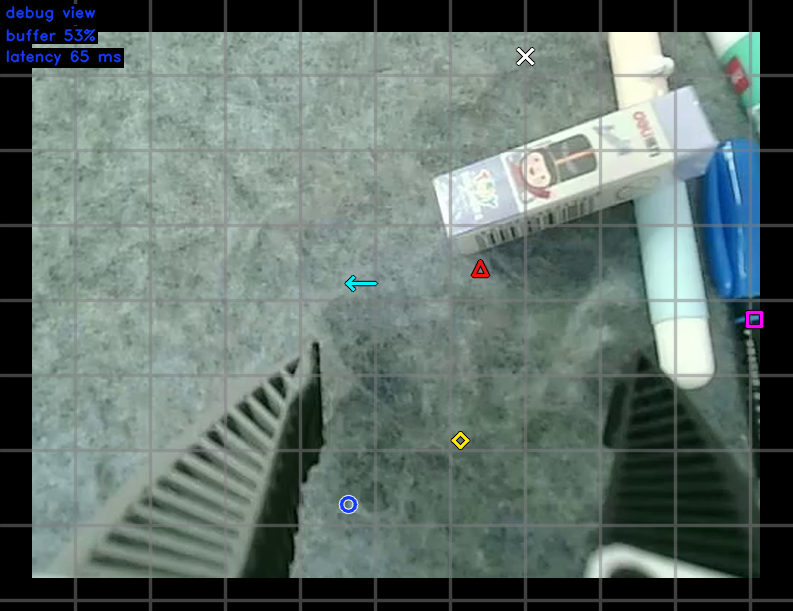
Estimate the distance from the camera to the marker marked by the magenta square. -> about 151 millimetres
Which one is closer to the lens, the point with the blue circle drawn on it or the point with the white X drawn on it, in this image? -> the point with the blue circle drawn on it
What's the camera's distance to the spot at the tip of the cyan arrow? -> about 160 millimetres
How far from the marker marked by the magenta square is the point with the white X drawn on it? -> about 85 millimetres
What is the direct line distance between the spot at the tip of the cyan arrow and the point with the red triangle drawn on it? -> about 32 millimetres
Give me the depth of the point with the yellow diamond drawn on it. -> about 150 millimetres
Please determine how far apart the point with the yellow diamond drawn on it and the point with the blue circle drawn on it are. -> about 29 millimetres
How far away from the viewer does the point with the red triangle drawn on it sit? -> about 159 millimetres
